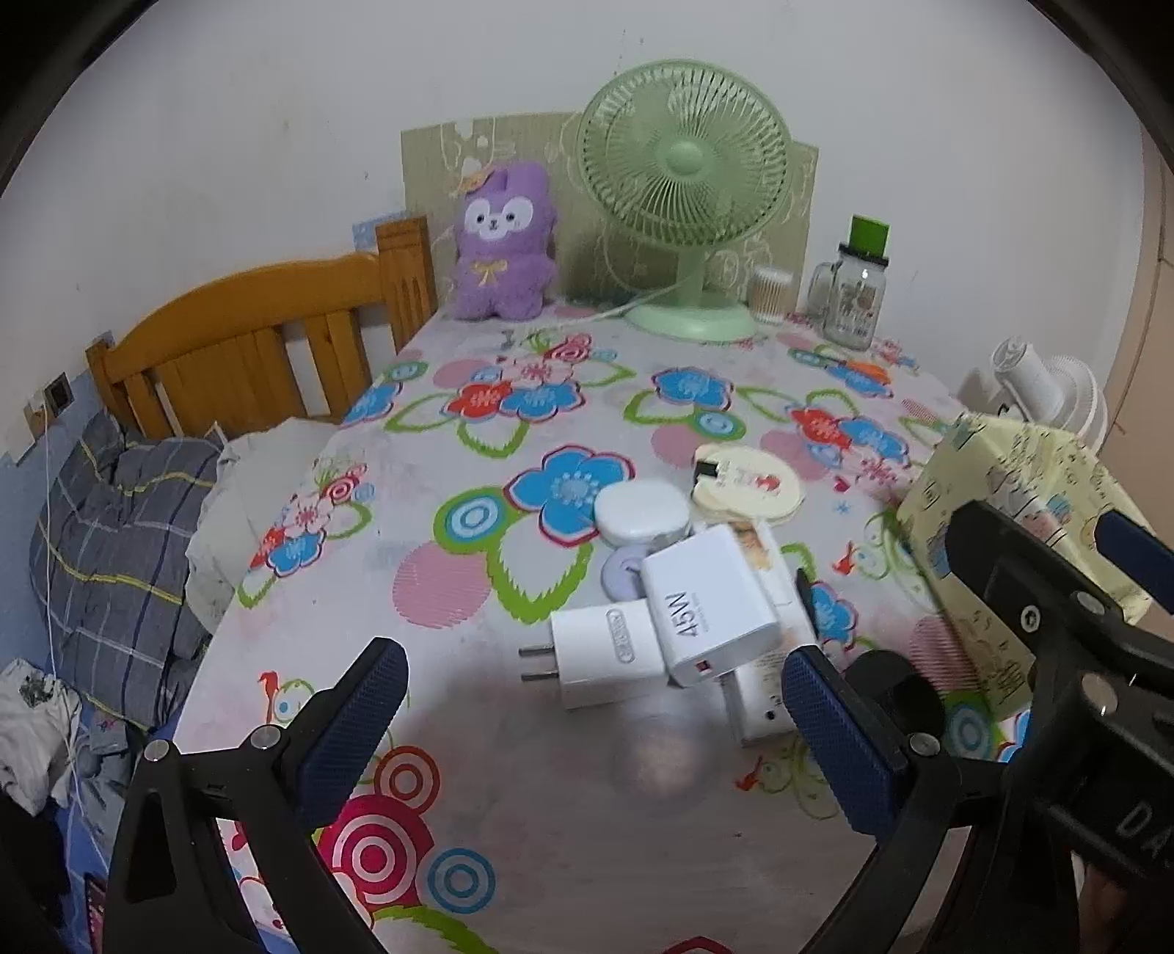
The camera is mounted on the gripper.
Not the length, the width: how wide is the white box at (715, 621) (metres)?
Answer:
0.046
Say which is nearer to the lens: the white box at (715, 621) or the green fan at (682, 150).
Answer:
white box
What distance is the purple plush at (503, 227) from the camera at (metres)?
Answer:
0.465
